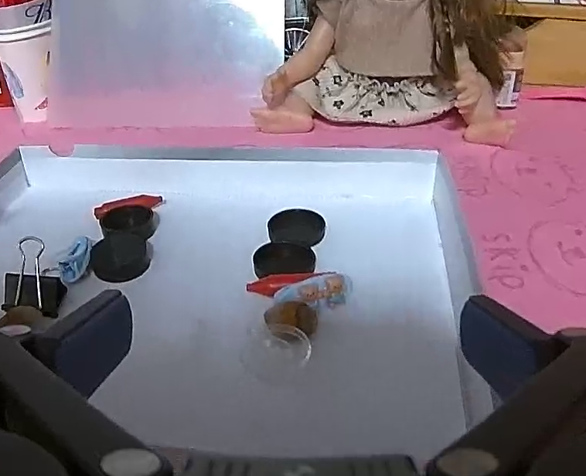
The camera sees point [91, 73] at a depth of 49.3cm.
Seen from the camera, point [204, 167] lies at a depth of 37.6cm.
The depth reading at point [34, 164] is 39.1cm.
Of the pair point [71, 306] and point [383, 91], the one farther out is point [383, 91].
